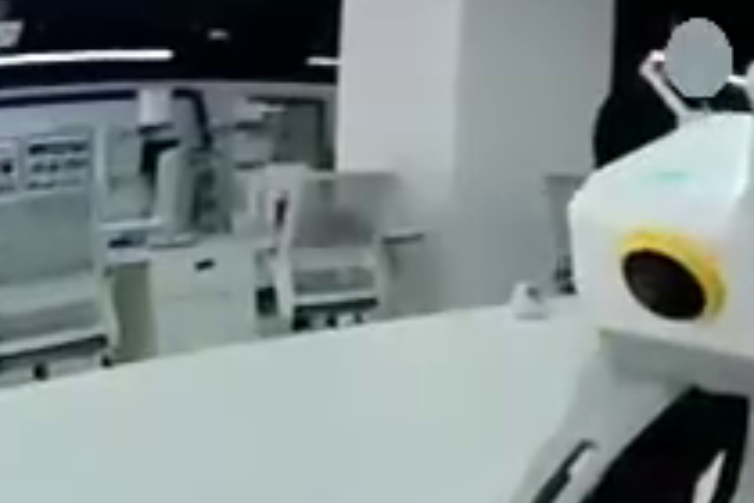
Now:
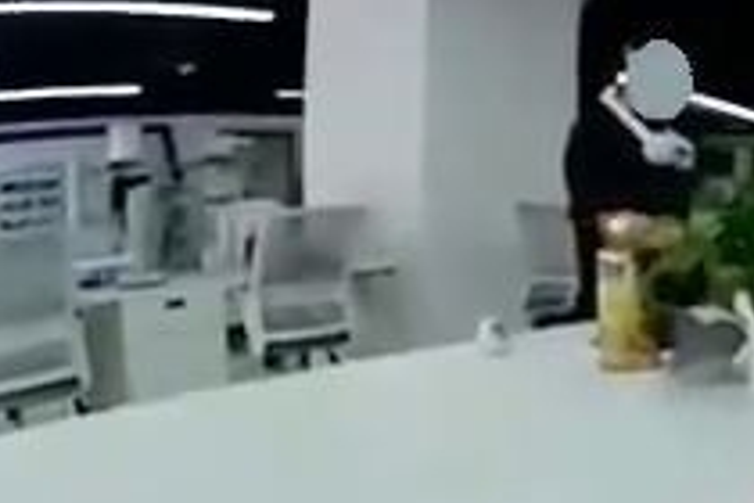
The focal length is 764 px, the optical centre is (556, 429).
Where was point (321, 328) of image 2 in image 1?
[349, 292]
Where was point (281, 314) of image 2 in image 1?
[311, 277]
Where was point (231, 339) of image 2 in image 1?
[260, 301]
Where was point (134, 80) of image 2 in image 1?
[165, 45]
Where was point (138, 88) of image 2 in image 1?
[169, 52]
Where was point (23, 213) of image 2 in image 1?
[51, 175]
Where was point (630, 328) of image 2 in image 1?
hidden
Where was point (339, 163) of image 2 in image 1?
[370, 132]
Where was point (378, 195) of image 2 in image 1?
[409, 163]
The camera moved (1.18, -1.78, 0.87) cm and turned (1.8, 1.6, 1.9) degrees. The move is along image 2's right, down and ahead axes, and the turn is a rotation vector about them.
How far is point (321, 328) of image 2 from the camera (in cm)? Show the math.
Same point in image 1: (349, 292)
Lens distortion: too large to triangulate
Estimated depth ≈ 293.5 cm
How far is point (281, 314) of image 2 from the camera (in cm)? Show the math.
Same point in image 1: (311, 277)
Lens distortion: too large to triangulate
Estimated depth ≈ 279.6 cm
